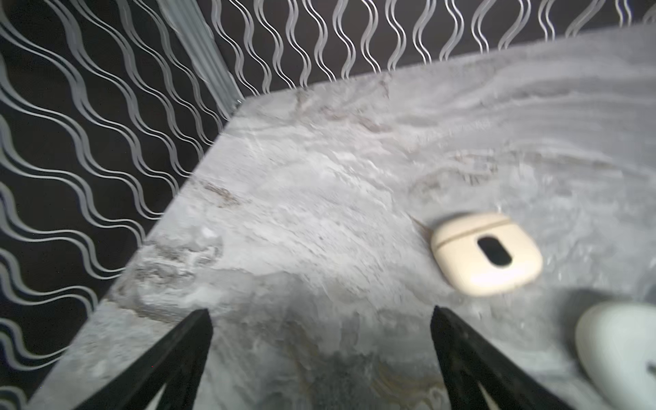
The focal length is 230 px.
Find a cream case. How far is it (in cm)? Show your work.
Pixel: (486, 254)
Edges: (444, 273), (525, 233)
Size in pixels = √((525 - 444)² + (273 - 233)²) = 90 px
Actual size ≈ 5.2 cm
Distance from the camera = focal length · actual size / size in pixels = 230 · 5.2 / 90 = 13.3 cm
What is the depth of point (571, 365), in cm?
11.2
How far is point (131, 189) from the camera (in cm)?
30.6
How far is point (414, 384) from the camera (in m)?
0.122
